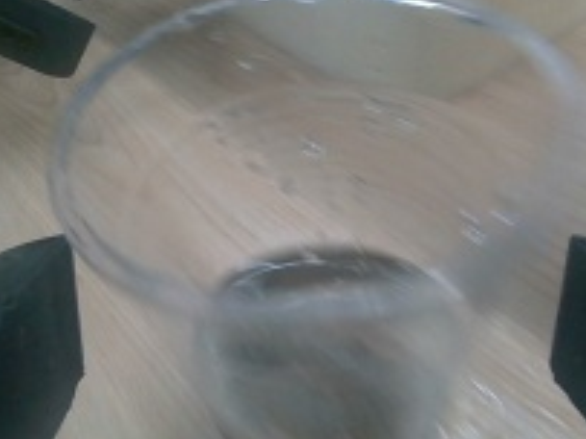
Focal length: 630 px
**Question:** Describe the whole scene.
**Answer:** A clear, see-through round container with a wide rim fills much of the view, above a light wood-grain surface. Dark gripper fingers show at the left and right edges, and another dark piece is in the top left corner. The picture is somewhat blurry.

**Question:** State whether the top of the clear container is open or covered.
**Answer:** The top of the clear container is open.

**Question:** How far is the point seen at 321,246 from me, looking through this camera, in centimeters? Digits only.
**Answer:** 19.5

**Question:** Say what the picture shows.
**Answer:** The picture shows a blurry close-up of a transparent round container over a light wood-grain surface, with dark gripper parts at the edges.

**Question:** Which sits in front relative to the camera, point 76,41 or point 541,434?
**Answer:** point 541,434

